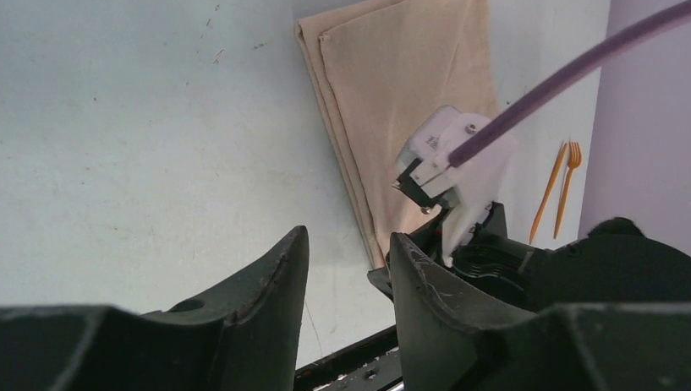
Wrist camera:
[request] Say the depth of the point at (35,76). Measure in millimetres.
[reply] about 177 millimetres
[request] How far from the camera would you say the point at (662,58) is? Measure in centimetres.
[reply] about 65.3 centimetres
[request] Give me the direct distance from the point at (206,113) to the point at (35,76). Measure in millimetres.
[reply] about 83 millimetres
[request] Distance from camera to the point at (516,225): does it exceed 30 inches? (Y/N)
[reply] N
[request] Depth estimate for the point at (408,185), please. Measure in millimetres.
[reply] about 183 millimetres
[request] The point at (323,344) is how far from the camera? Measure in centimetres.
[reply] about 32.8 centimetres
